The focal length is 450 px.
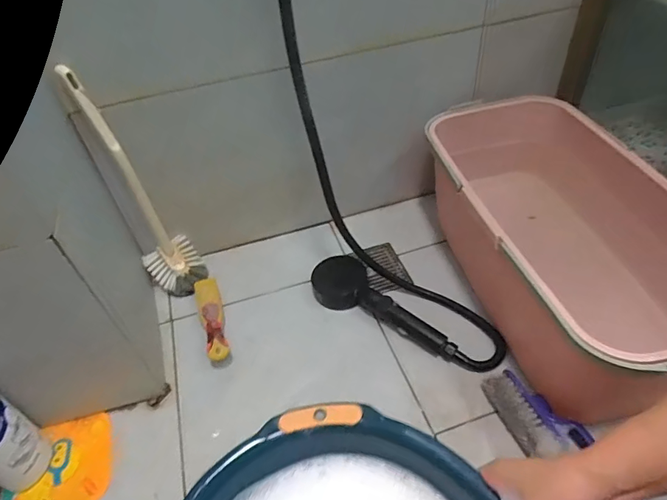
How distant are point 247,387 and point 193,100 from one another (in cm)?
43.2

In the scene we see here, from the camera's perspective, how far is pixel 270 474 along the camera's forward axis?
464 millimetres

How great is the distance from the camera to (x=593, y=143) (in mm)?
678

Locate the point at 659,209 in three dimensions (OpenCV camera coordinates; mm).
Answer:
(464, -58, 646)

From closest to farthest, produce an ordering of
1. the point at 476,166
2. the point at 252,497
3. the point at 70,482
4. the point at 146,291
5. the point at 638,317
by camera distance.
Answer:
the point at 252,497 → the point at 70,482 → the point at 638,317 → the point at 146,291 → the point at 476,166

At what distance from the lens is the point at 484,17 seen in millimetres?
694

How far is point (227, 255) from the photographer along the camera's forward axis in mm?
846

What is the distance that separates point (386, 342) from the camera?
0.666 m

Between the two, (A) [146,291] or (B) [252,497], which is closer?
(B) [252,497]

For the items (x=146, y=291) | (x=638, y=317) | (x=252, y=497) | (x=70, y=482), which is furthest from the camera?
(x=146, y=291)

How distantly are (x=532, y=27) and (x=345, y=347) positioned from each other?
0.591 meters

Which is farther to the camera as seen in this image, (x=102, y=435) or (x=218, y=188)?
(x=218, y=188)

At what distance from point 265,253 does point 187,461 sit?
0.391 m

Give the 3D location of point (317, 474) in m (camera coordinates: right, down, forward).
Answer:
(-0.016, 0.230, 0.466)

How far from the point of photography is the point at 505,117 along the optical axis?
76.4 cm

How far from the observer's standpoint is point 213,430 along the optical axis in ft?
1.925

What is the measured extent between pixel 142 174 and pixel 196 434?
1.398 feet

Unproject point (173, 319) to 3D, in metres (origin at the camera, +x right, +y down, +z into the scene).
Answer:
(-0.257, 0.111, 0.731)

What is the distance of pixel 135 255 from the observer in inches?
28.76

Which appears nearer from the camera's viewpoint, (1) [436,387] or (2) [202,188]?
(1) [436,387]

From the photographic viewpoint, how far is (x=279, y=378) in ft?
2.125

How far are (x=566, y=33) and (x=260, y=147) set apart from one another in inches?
21.59

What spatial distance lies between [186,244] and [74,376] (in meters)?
0.266
